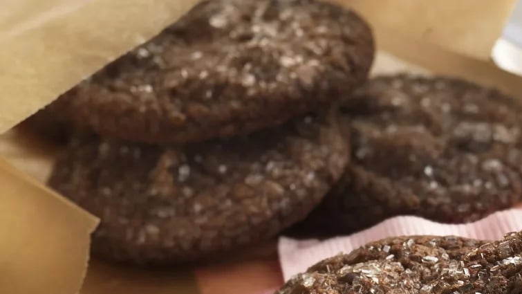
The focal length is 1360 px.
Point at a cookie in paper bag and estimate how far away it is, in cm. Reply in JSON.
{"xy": [431, 154], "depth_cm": 35.4}
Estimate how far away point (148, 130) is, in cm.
32.3
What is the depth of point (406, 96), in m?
0.378
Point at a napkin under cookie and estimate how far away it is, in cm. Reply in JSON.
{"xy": [299, 255], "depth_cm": 33.4}
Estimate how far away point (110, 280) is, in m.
0.341
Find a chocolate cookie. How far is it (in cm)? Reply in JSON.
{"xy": [200, 189], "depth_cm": 33.2}
